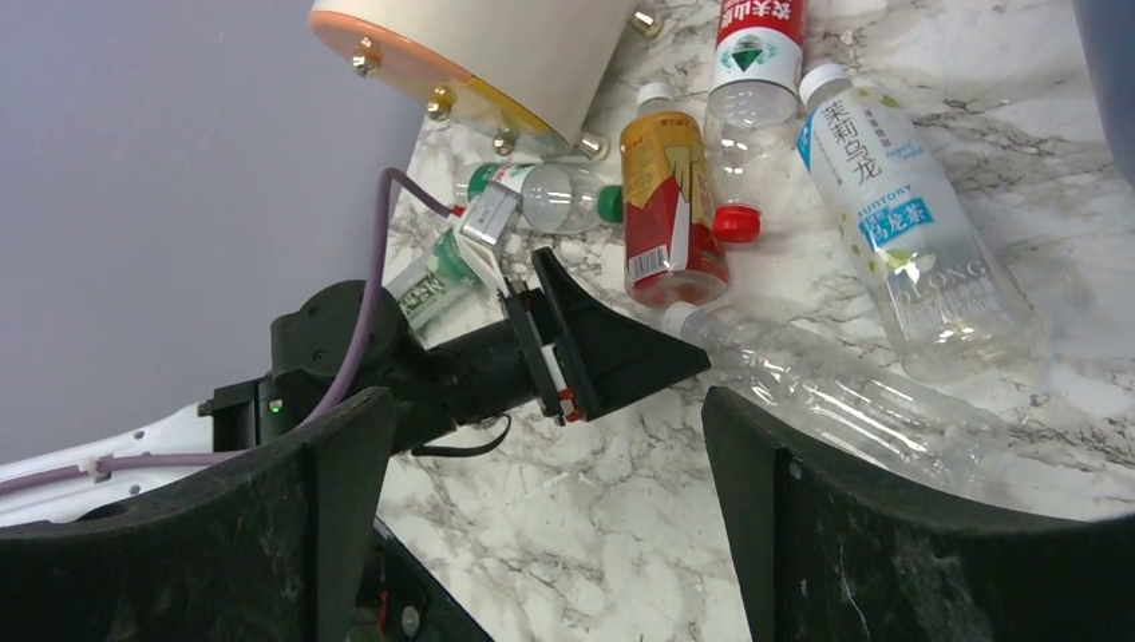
Operator: Farther one, the white-labelled bottle near (958,314) or the white cap near (829,72)?
Robot: the white cap
Operator: Quick question, how long is the white-labelled bottle near (958,314)? Use inches.
Robot: about 8.3 in
Operator: how far apart the white-labelled bottle near (958,314) and the white cap near (829,72)
Use inches.
Robot: about 7.3 in
